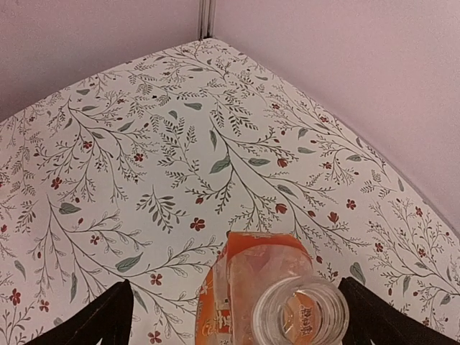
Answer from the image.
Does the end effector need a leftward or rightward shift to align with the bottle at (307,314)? Right.
